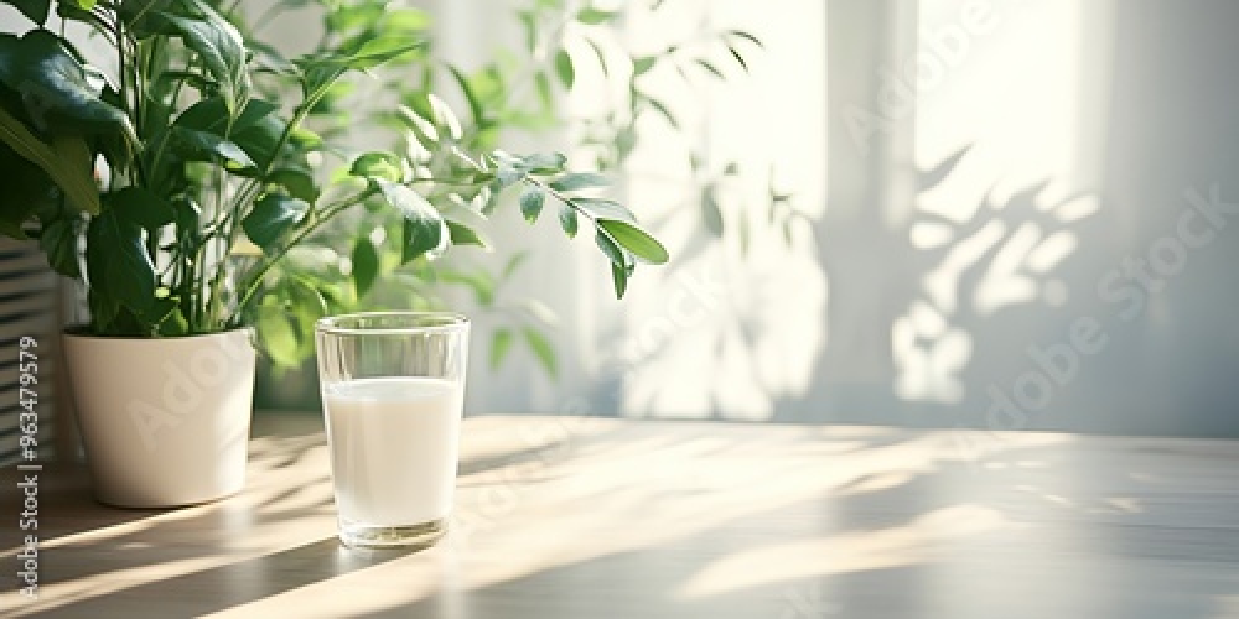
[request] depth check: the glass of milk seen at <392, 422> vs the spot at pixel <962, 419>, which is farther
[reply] The spot at pixel <962, 419>, by depth.
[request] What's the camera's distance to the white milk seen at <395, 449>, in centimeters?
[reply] It's roughly 107.3cm from the lens.
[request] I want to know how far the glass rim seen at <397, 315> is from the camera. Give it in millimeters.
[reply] Looks like 1126mm.
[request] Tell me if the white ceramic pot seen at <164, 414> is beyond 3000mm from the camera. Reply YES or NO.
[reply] NO.
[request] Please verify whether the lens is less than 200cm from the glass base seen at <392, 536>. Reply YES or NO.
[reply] YES.
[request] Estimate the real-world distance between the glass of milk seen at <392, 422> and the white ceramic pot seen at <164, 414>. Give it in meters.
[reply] About 0.146m apart.
